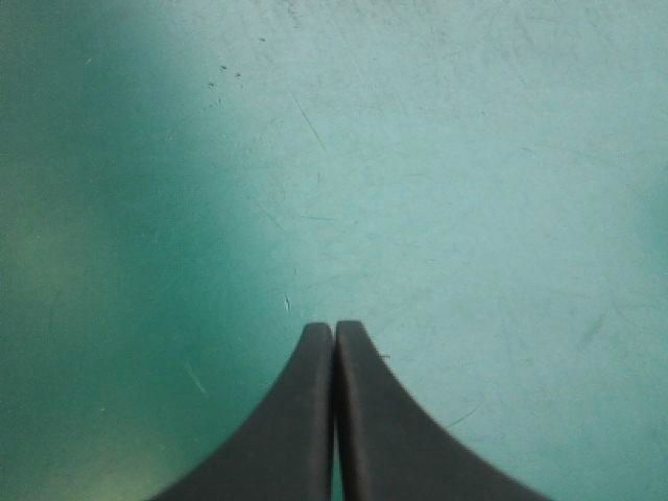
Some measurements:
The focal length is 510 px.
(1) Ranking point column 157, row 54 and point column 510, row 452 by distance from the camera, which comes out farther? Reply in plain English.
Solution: Point column 157, row 54 is further away.
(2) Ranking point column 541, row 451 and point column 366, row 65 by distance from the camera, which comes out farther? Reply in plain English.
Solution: Point column 366, row 65 is further away.
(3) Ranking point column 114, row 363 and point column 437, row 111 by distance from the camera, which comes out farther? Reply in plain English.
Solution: Point column 437, row 111 is further away.
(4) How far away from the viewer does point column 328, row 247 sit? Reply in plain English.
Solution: Point column 328, row 247 sits about 26.3 centimeters away.
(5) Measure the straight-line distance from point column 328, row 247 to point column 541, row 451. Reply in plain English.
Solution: I get 13.1 centimeters.
